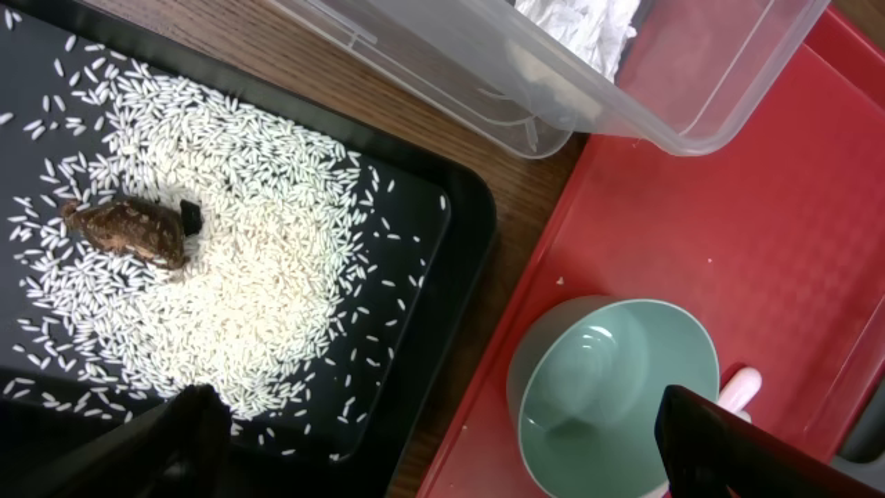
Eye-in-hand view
black tray (x, y): column 463, row 208
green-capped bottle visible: 0
L/R of the mint green bowl @ column 616, row 394 w.r.t. gripper: Right
